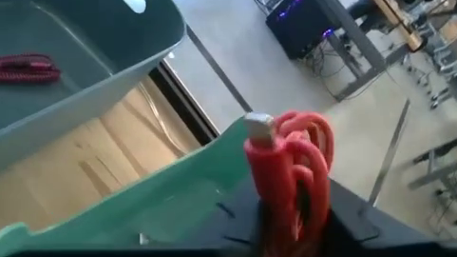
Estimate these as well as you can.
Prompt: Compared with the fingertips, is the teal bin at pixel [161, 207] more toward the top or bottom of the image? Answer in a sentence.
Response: The teal bin at pixel [161, 207] is nearer the bottom of the image than the fingertips.

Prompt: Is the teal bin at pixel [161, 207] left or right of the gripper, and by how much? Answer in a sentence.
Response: Measured left/right from the fingertips, the teal bin at pixel [161, 207] sits 4.3 inches left.

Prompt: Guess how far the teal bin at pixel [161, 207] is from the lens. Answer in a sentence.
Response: The teal bin at pixel [161, 207] appears at a camera distance of 12.2 inches.

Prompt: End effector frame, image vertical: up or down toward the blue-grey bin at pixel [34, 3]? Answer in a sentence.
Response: For the jaws to point directly at the blue-grey bin at pixel [34, 3], the camera frame direction is up.

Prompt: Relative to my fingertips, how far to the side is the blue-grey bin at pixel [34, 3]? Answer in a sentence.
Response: The horizontal offset in the image from the tool tip to the blue-grey bin at pixel [34, 3] is 10.0 inches left.

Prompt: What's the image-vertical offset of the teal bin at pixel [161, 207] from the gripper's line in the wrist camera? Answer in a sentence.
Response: In the wrist view, the vertical jog that puts the tool tip in line with the teal bin at pixel [161, 207] is 5.3 inches down.

